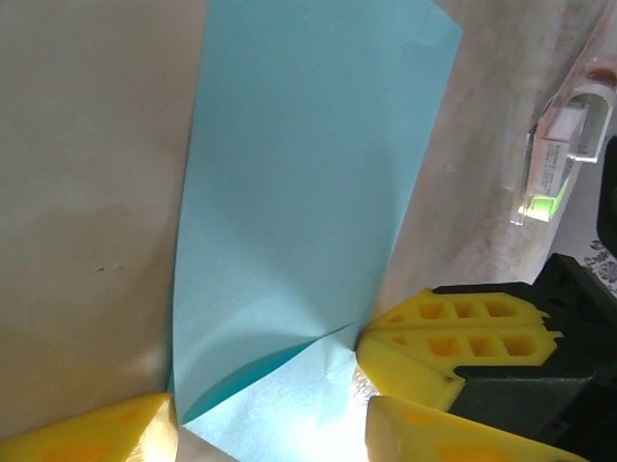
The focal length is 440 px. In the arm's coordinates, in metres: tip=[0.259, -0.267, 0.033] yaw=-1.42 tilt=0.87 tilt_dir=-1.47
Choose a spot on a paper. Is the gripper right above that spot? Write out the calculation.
Paper: pixel (322, 82)
Spot straight below the gripper: (210, 375)
Offset right in the image ≈ 0.037 m
Offset up in the image ≈ 0.063 m
Image right, in the arm's axes = (cos(yaw), sin(yaw)) = (cos(-1.42), sin(-1.42)) = (0.150, -0.989)
Image up, in the arm's axes = (-sin(yaw), cos(yaw)) = (0.989, 0.150)
Move = offset right × image right + offset up × image up = 0.037 × (0.150, -0.989) + 0.063 × (0.989, 0.150) = (0.068, -0.027) m
Goal = tip + move = (0.259, -0.267) + (0.068, -0.027) = (0.327, -0.294) m
Length of the move = √(0.068² + (-0.027)²) = 0.073 m
Lined up (within 0.02 m)? 0.073 ≥ 0.02, so no
